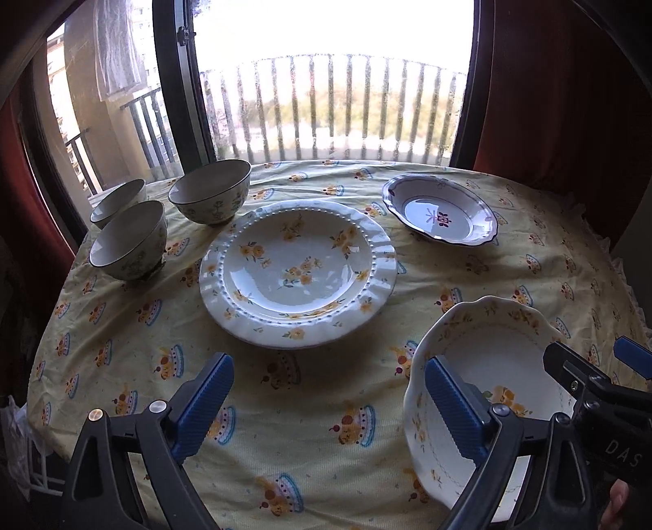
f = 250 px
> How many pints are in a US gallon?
There are 8 US pints in a US gallon.
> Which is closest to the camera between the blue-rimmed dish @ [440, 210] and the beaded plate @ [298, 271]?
the beaded plate
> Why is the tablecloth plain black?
It isn't; it's pale yellow and patterned.
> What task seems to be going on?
Someone seems to be arranging or picking up plates and bowls on a table with hand-held grippers.
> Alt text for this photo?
Floral plates and bowls sit on a patterned tablecloth by a bright window, with gripper jaws in the foreground.
